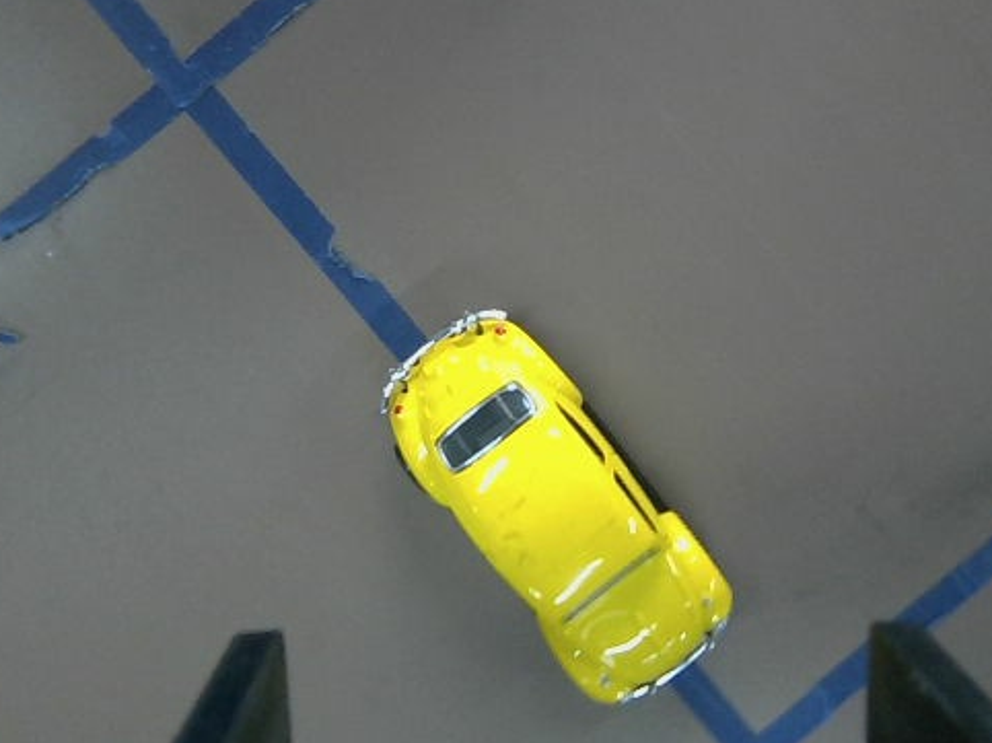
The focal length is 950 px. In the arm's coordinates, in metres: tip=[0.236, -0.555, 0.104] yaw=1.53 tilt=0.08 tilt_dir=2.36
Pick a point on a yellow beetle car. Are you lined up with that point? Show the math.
Yellow beetle car: pixel (499, 437)
Spot straight below the gripper: (535, 537)
Error right in the picture: about -0.009 m
Error up in the picture: about 0.024 m
Picture right, in the arm's axes = (cos(yaw), sin(yaw)) = (cos(1.53), sin(1.53)) = (0.041, 0.999)
Picture up, in the arm's axes = (-sin(yaw), cos(yaw)) = (-0.999, 0.041)
Move = error right * picture right + error up * picture up = -0.009 * (0.041, 0.999) + 0.024 * (-0.999, 0.041) = (-0.024, -0.008) m
Target = tip + move = (0.236, -0.555) + (-0.024, -0.008) = (0.212, -0.563) m
Length of the move = sqrt((-0.024)^2 + (-0.008)^2) = 0.025 m
Lined up (within 0.02 m)? 0.025 >= 0.02, so no
